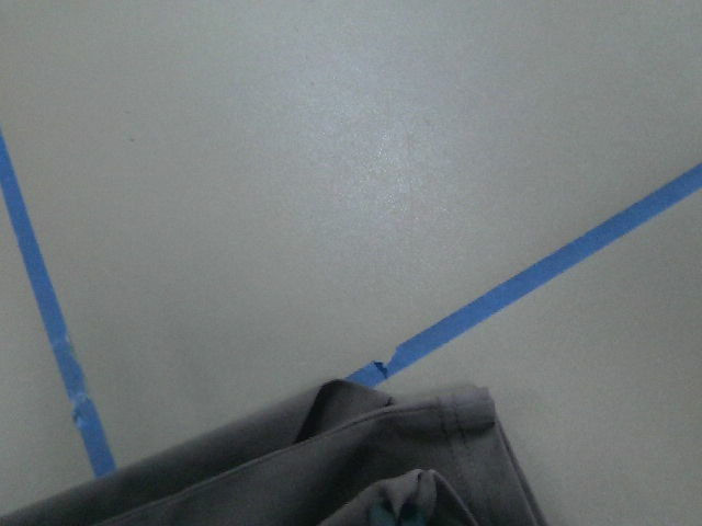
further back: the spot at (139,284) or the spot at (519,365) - The spot at (139,284)
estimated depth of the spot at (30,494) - 22.5 cm
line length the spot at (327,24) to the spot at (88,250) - 19.2 cm
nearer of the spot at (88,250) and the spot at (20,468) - The spot at (20,468)
